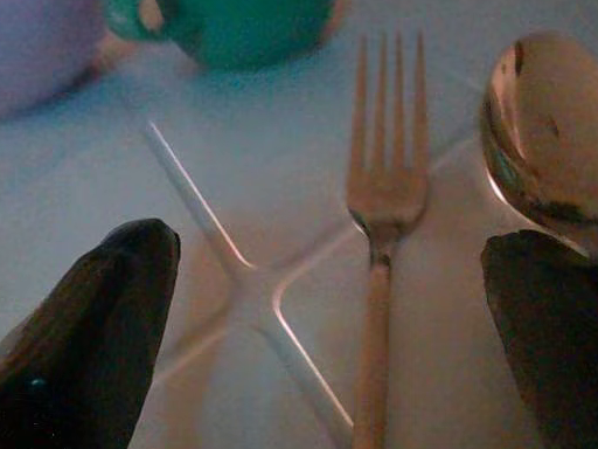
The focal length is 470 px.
How far does the spoon at (563, 137) lie from the point of view of this shot? Use cm. Roughly is fine.
Answer: Roughly 12 centimeters
Need depth of the fork at (381, 247) from the camera. Use cm. Roughly is fine.
Answer: Roughly 12 centimeters
Depth of point (400, 125) from the viewer? Use cm. Roughly is fine.
Answer: Roughly 15 centimeters
Say which is nearer to the lens: point (67, 324) or point (582, 219).
Answer: Point (67, 324)
What's the camera depth reading for point (95, 61)? Use cm. Roughly is fine.
Answer: Roughly 22 centimeters
Measure how far the fork at (381, 247) and point (95, 61) are from each other. Use cm. Roughly is fine.
Answer: Roughly 18 centimeters
